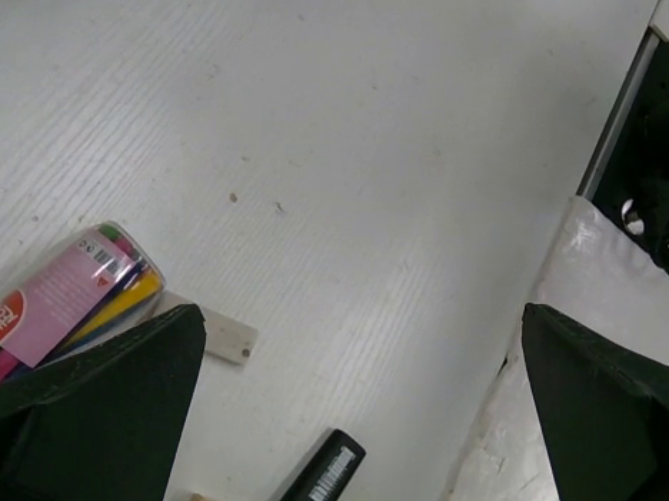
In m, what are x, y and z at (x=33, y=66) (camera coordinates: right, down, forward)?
(-0.154, -0.095, 0.299)

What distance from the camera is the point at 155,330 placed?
0.406 ft

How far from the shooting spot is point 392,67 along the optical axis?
1.242ft

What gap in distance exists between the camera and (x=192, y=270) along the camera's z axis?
0.309 metres

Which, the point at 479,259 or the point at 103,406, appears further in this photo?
the point at 479,259

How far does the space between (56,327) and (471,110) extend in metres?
0.296

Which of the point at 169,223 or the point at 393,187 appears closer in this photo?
the point at 169,223

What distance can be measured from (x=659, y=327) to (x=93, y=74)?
43.8 cm

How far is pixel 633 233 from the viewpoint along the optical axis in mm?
432

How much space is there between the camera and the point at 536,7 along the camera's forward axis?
43.9cm

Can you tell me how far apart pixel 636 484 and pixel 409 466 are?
272 mm

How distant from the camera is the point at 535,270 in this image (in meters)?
0.394

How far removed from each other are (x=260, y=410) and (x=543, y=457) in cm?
19.8

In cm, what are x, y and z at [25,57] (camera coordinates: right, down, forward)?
(-15.8, -9.9, 29.8)

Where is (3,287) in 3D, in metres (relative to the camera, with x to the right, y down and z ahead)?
(-0.157, 0.018, 0.277)

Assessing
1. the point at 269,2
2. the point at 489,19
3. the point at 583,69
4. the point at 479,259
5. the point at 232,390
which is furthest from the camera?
the point at 583,69

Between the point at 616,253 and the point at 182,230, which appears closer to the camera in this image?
the point at 182,230

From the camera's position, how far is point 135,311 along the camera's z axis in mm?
271

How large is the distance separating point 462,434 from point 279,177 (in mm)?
197

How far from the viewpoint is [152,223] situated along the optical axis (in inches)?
12.06

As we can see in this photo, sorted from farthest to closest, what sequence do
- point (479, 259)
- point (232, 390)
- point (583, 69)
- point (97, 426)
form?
1. point (583, 69)
2. point (479, 259)
3. point (232, 390)
4. point (97, 426)

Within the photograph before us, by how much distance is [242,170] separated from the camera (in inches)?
12.94

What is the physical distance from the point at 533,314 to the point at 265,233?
0.701ft
